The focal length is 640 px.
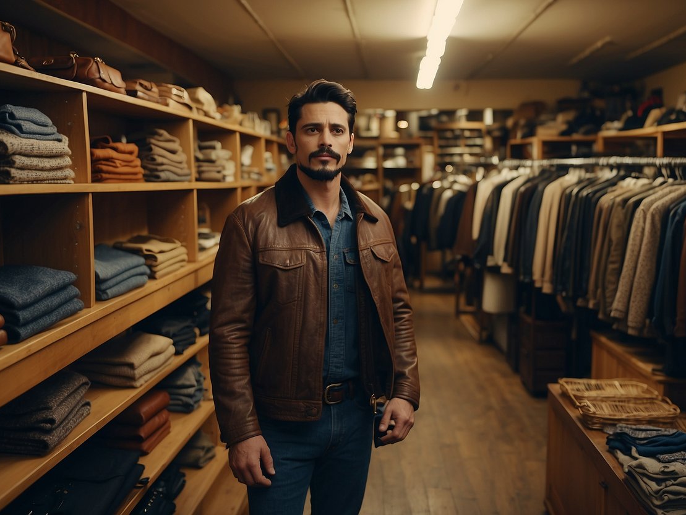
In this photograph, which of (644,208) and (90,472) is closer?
(90,472)

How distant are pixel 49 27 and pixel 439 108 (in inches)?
240

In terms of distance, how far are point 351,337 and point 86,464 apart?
1.11 m

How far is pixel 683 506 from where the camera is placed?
1.89 m

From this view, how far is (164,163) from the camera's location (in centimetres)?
294

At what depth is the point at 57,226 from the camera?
2.03 m

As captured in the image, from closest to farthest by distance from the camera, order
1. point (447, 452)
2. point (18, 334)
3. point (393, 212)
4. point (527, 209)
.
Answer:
point (18, 334) < point (447, 452) < point (527, 209) < point (393, 212)

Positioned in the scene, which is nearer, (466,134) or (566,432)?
(566,432)

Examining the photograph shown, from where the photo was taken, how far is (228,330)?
170cm

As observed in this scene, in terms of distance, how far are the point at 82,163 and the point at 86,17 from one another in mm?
2078

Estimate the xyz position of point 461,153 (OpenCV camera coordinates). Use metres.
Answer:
(1.75, -1.53, 9.36)

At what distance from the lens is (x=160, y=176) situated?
2899 mm

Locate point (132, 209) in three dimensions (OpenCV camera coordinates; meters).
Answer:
(-1.05, -0.24, 3.19)

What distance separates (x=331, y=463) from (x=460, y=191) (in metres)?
5.11

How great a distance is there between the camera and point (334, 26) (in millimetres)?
5177

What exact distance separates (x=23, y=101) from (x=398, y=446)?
2793 mm

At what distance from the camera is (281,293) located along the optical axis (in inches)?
68.1

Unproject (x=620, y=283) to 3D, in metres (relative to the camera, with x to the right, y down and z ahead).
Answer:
(1.36, 0.13, 3.12)

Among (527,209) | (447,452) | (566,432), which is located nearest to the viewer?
(566,432)

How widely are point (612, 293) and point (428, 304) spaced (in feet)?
15.8

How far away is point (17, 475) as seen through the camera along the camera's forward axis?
169 centimetres

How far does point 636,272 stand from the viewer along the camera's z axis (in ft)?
10.0

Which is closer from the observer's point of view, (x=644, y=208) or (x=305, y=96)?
(x=305, y=96)
